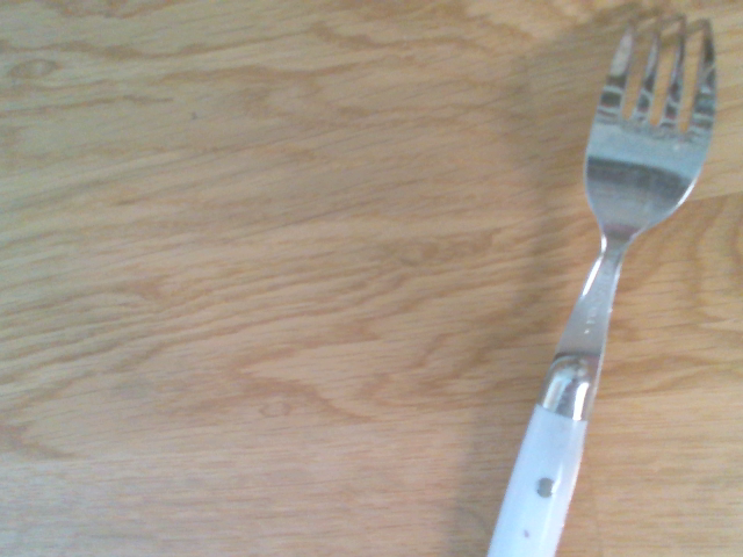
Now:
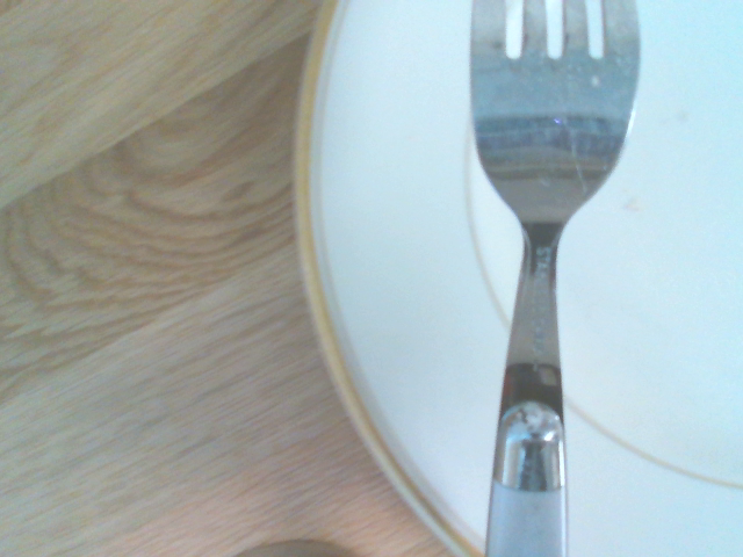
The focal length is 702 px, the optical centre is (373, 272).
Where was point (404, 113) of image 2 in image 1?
out of view
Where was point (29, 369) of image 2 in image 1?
[709, 367]
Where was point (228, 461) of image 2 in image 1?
out of view
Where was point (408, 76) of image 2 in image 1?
out of view
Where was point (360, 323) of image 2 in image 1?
out of view
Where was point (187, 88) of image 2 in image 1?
out of view
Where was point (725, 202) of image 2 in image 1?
out of view
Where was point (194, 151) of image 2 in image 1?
out of view
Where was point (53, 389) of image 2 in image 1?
[728, 397]
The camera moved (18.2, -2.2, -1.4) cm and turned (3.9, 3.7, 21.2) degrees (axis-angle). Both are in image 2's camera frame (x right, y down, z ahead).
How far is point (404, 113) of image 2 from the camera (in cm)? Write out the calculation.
In image 1: out of view, so can't triangulate
Depth ≈ 17.7 cm
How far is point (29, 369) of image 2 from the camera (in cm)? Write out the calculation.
In image 1: (709, 367)
Lens distortion: small
Without the rotation = (709, 367) rotated by (-3.9, -3.7, -21.2) degrees = (677, 294)
Parallax in x = 677 − 29 = 648 px
Pixels from centre = 677 − 373 = 304 px
Depth = (focal length × move right − pixels from centre × move ahead) ÷ parallax = (702 × 18.2 − 304 × (-1.4)) ÷ 648 = (12776.4 − (-425.6)) ÷ 648 = 13202 ÷ 648 = 20.4 cm
